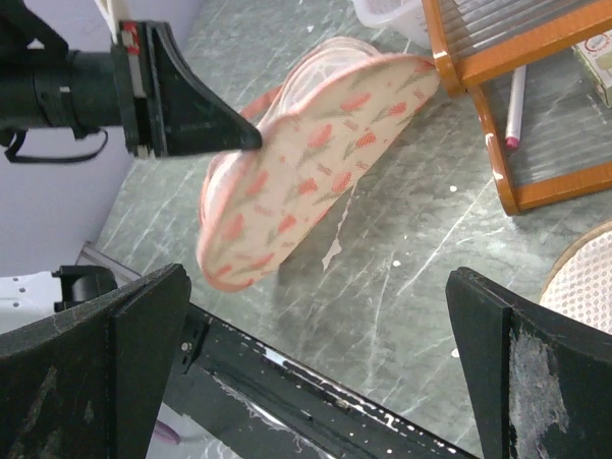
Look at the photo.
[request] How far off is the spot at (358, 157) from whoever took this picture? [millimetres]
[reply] The camera is 444 millimetres from the spot at (358, 157).
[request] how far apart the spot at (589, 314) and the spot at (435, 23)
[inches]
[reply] Just about 8.2 inches.
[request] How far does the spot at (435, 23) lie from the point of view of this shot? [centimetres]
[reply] Roughly 29.0 centimetres.
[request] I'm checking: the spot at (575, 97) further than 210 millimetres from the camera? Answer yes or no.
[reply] Yes.
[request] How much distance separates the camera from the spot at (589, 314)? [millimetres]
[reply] Depth: 244 millimetres.
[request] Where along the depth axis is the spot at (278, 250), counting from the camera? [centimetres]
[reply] That's 47.0 centimetres.
